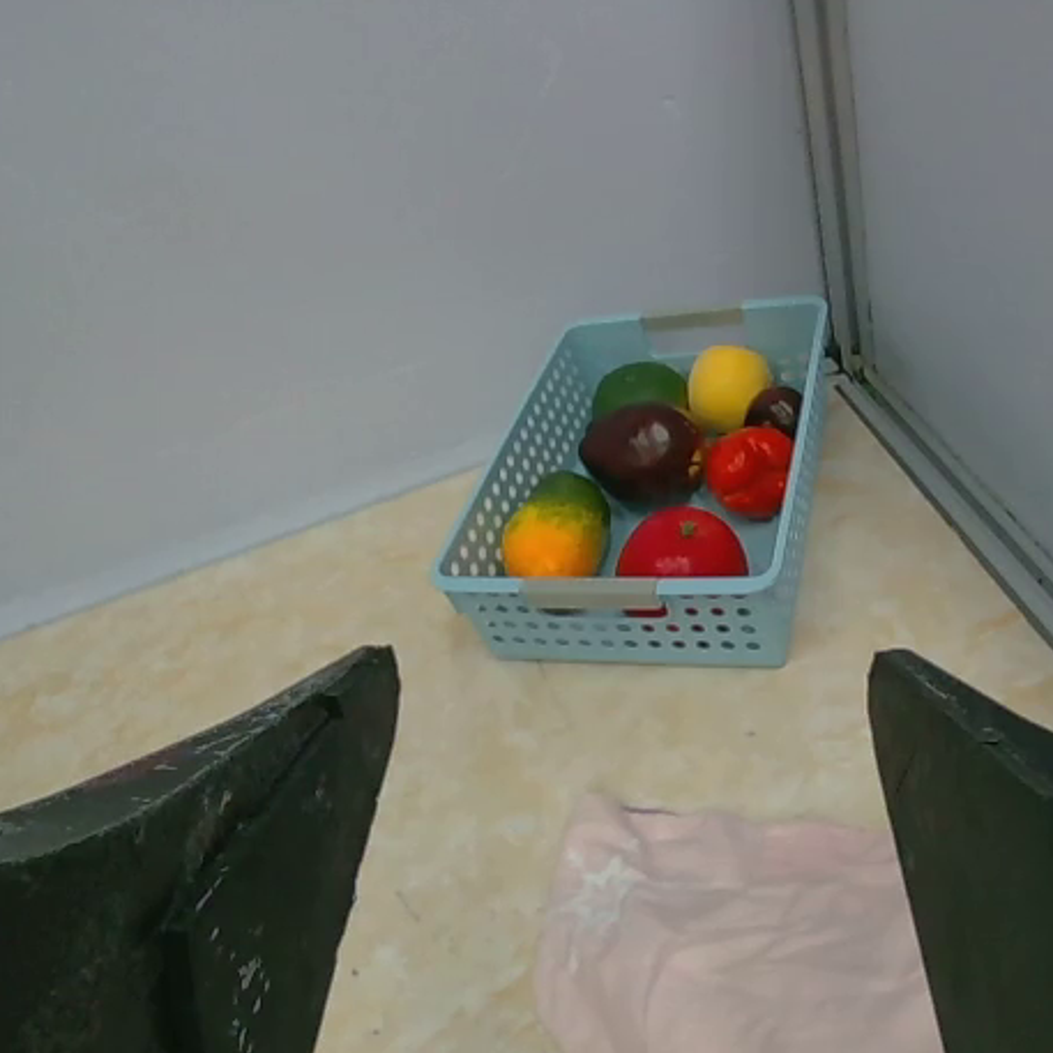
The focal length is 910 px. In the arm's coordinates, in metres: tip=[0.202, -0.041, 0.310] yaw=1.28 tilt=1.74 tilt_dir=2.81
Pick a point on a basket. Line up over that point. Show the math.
Basket: at (720, 620)
Spot straight below the gripper: below the picture
Gap right in the picture ≈ -0.019 m
Gap up in the picture ≈ 0.251 m
Picture right, in the arm's axes = (cos(yaw), sin(yaw)) = (cos(1.28), sin(1.28)) = (0.287, 0.958)
Picture up, in the arm's axes = (-sin(yaw), cos(yaw)) = (-0.958, 0.287)
Move = gap right × picture right + gap up × picture up = -0.019 × (0.287, 0.958) + 0.251 × (-0.958, 0.287) = (-0.246, 0.054) m
Goal = tip + move = (0.202, -0.041) + (-0.246, 0.054) = (-0.044, 0.013) m
Distance to move = √((-0.246)² + 0.054²) = 0.252 m
Already lined up (within 0.02 m)? 0.252 ≥ 0.02, so no
